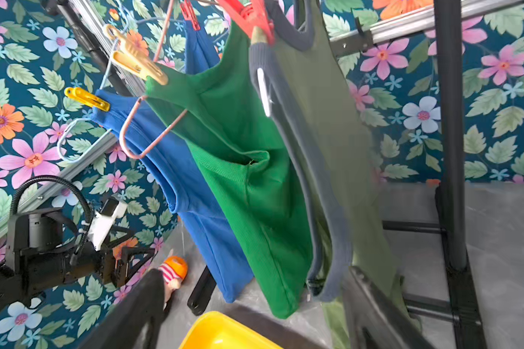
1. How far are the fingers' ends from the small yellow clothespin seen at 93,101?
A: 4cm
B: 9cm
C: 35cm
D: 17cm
C
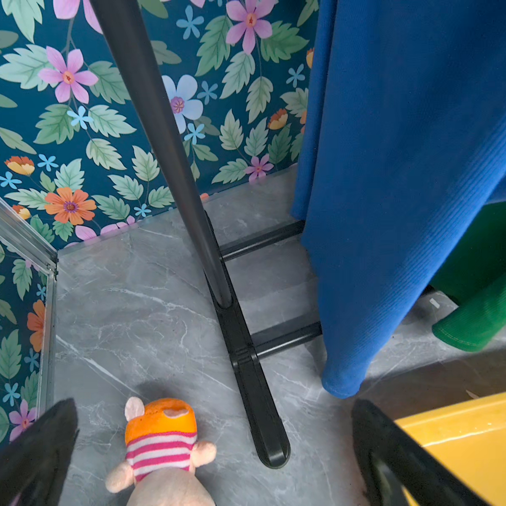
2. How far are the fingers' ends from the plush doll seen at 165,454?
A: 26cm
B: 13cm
A
